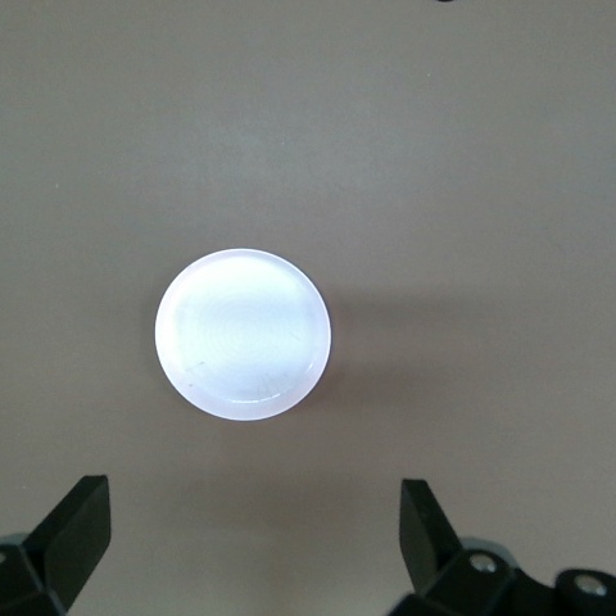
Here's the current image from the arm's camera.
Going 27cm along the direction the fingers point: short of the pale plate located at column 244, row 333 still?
yes
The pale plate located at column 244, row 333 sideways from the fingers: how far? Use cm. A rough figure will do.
4cm left
